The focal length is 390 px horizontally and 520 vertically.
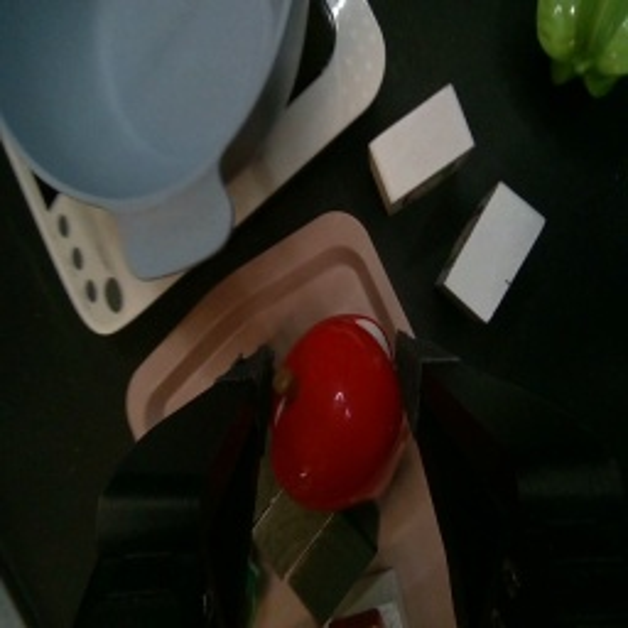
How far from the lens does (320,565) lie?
0.503ft

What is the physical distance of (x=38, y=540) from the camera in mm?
230

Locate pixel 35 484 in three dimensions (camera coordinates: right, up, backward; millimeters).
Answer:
(-169, -78, -230)

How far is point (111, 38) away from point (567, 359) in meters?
0.228

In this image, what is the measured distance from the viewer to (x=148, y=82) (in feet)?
0.540

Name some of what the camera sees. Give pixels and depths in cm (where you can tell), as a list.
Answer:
- apple (332, 413)
- pale pink board (212, 332): 20.1 cm

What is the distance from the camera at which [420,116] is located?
0.149 metres

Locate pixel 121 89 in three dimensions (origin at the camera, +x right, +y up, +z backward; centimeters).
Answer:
(-8.4, 7.2, -16.5)

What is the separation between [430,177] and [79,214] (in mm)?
175

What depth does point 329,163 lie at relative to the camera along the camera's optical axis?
190 millimetres

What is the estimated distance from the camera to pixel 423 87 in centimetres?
18.1

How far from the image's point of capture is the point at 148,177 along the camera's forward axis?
148 millimetres

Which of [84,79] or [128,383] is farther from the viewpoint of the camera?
[128,383]

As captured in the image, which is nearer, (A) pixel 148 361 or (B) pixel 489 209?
(B) pixel 489 209

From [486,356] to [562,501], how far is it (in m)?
0.114

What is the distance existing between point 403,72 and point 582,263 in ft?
0.343

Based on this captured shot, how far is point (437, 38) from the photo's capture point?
7.07 inches

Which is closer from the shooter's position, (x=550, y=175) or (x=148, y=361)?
(x=550, y=175)
